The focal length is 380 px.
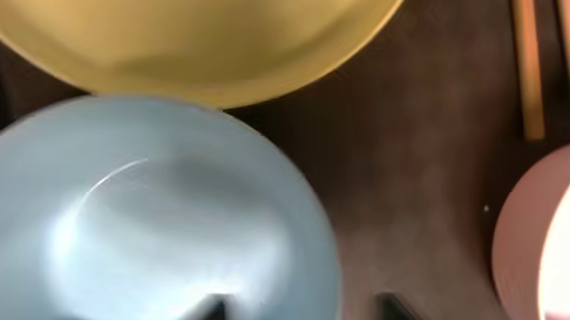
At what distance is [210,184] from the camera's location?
0.151 meters

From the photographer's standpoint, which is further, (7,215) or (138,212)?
(138,212)

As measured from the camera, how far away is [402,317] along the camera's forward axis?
78 millimetres

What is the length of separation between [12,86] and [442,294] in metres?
0.196

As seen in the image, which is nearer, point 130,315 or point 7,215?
point 7,215

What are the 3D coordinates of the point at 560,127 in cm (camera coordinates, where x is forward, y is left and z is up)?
(16.6, -12.4, 1.5)

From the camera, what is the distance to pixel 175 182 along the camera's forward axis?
151mm

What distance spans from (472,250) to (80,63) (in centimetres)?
17.6

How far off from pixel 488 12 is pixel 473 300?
5.03 inches

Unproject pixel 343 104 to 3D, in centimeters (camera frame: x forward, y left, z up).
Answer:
(16.0, -2.4, 2.3)

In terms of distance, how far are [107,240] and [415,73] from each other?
143 millimetres

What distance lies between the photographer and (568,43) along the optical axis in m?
0.165

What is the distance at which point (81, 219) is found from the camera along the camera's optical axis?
14.8 cm

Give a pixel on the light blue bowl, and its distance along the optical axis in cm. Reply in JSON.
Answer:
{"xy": [133, 237], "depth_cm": 15.1}

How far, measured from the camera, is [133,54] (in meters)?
0.151

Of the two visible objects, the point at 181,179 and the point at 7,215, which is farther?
the point at 181,179

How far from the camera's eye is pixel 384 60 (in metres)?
0.161

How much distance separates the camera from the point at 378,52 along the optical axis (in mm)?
161
